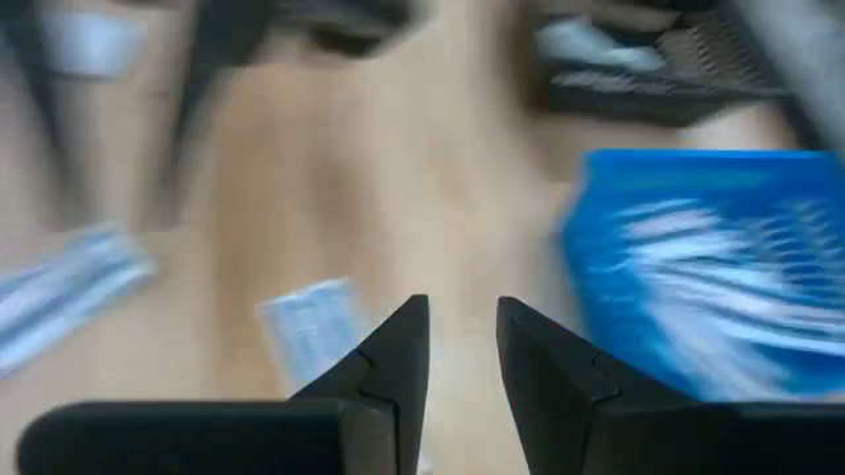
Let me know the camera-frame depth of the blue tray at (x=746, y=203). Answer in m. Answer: 0.254
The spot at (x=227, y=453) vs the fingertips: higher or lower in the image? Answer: Lower
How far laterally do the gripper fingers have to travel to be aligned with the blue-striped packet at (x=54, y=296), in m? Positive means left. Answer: 0.159
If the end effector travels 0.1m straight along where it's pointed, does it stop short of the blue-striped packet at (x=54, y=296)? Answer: No
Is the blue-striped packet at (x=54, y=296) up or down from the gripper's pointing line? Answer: down
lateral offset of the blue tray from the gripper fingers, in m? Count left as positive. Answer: -0.183
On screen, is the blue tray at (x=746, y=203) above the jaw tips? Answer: Yes
